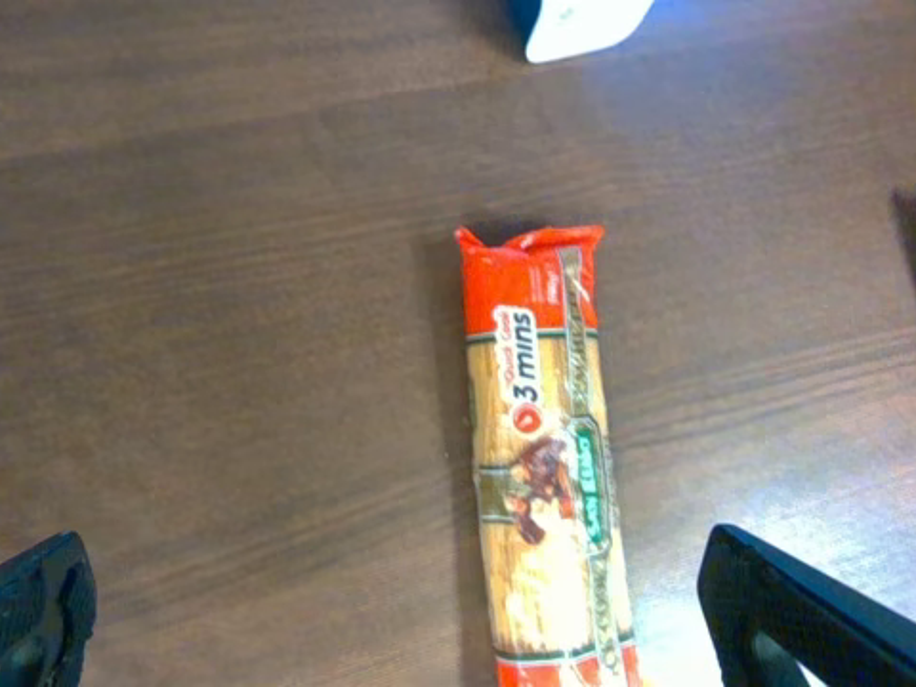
Distance the end effector must still advance to come level with the pasta packet near 544,483?
a. 21.1 cm b. 43.8 cm
=> a.
Right or left: which way to slide the gripper toward the pasta packet near 544,483?
a. right b. left
=> a.
